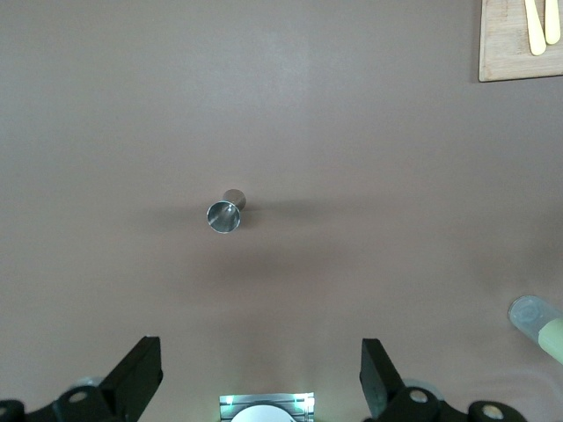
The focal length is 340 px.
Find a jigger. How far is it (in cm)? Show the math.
Position in the image: (223, 214)
Opposite edges: (218, 201), (239, 222)
Span in the image = √((239 - 218)² + (222 - 201)²) = 30 px
Actual span ≈ 4.4 cm
Distance = focal length · actual span / span in the image = 340 · 4.4 / 30 = 49.9 cm
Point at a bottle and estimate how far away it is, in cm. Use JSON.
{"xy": [532, 316], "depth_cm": 62.8}
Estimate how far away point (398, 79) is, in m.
0.557
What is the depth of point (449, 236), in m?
0.630
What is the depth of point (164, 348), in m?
0.674
